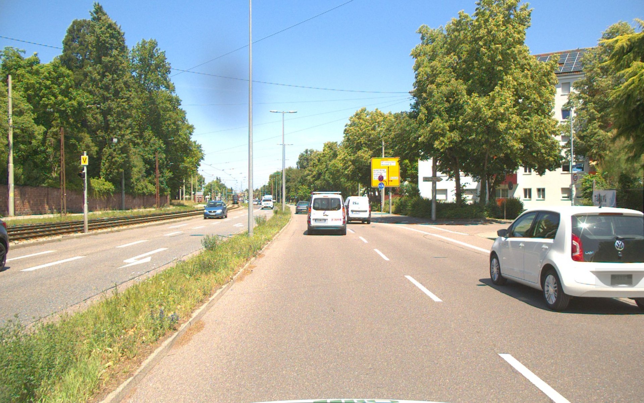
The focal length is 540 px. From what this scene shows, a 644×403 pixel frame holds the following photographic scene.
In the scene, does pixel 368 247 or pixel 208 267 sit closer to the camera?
pixel 208 267

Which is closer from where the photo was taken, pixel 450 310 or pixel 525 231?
pixel 450 310

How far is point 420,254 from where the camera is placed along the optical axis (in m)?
15.6

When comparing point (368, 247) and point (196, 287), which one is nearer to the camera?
point (196, 287)

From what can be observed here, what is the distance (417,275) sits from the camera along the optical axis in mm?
11376

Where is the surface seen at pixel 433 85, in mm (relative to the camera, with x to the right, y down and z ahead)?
(7347, -7443, 37501)

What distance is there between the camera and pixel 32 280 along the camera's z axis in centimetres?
1058

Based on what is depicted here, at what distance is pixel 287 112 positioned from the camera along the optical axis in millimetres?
46406

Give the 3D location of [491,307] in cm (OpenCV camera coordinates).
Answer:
(240, 152, 790)

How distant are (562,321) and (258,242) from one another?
10.7 meters

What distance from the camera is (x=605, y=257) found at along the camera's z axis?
7.17 metres

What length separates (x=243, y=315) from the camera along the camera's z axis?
285 inches

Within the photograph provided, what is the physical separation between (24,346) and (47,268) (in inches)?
393

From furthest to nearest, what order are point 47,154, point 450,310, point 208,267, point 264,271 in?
point 47,154 → point 264,271 → point 208,267 → point 450,310

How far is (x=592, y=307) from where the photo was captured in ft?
26.0

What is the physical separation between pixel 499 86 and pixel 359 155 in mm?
33609

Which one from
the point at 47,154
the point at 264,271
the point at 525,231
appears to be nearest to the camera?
the point at 525,231

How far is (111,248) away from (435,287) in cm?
1204

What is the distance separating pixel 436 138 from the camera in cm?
3673

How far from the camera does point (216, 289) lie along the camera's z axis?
855cm

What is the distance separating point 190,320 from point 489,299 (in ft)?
15.7

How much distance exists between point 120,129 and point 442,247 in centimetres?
5471

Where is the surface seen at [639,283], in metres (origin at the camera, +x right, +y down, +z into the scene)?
(4.05, 1.05, 7.03)
